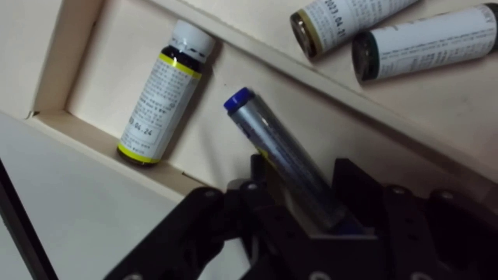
(1) Please report the distance between the lens and the yellow-banded bottle @ (159,101). Measure in centimeters. Just the number.
Solution: 14
(2) the yellow-banded bottle @ (159,101) how wide
Measure in centimeters. Just the number.
Solution: 2
